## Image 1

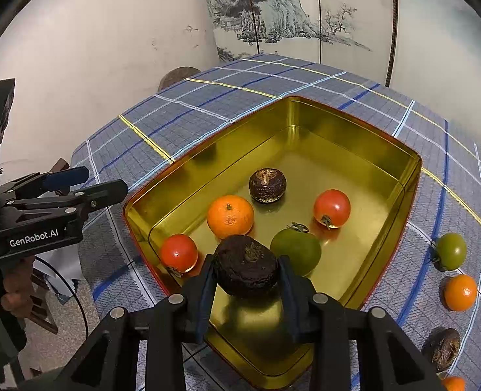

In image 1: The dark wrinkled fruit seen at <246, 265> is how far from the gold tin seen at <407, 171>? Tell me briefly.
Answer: approx 19.5 centimetres
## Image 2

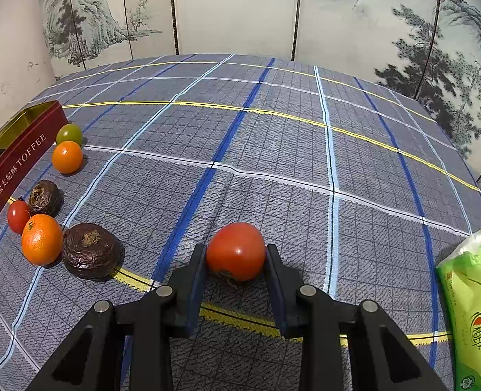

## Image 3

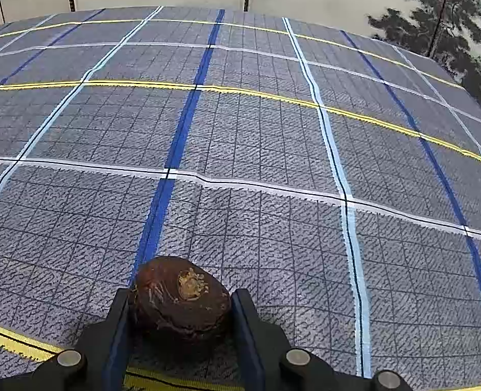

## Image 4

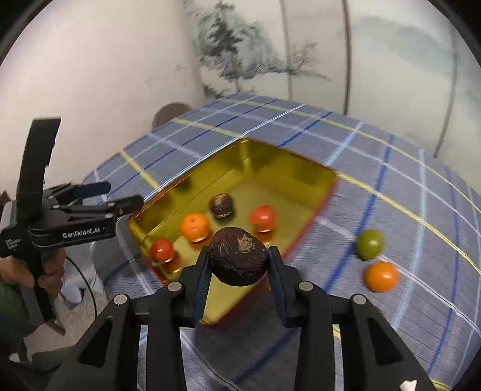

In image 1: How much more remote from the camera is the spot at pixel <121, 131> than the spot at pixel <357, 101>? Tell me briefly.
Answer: Around 5.3 centimetres, I think.
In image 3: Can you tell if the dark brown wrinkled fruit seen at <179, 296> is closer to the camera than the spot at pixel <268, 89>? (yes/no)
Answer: yes
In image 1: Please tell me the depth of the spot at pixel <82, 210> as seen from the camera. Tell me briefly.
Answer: About 9.4 centimetres from the camera.
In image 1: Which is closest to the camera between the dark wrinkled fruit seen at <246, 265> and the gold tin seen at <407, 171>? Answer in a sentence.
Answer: The dark wrinkled fruit is nearer.
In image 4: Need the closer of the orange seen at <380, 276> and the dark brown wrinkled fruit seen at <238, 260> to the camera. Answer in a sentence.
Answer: The dark brown wrinkled fruit sits closer.
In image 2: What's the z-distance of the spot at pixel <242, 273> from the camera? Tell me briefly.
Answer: About 10.1 centimetres from the camera.
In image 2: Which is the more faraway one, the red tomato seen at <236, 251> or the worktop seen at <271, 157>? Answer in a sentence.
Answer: My answer is the worktop.
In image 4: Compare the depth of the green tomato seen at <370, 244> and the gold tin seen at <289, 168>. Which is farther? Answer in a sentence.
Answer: The gold tin, it's more distant.
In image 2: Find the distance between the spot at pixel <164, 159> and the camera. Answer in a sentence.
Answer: Its depth is about 18.5 centimetres.
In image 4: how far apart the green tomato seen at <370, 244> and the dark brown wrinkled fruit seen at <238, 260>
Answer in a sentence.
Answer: It's about 15.6 centimetres.
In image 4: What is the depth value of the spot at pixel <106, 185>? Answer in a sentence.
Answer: I'd estimate 20.9 centimetres.
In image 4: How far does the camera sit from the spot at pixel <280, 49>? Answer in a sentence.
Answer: That's 84.4 centimetres.
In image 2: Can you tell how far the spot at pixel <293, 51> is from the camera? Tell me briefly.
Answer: Somewhere near 65.0 centimetres.
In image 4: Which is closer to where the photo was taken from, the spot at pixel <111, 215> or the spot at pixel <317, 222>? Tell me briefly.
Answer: Should be the spot at pixel <111, 215>.
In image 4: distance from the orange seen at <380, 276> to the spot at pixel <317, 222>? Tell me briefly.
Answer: ~11.1 centimetres
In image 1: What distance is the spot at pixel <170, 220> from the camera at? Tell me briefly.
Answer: Looks like 19.1 centimetres.
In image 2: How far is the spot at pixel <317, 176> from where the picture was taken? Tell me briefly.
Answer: 17.3 centimetres or so.
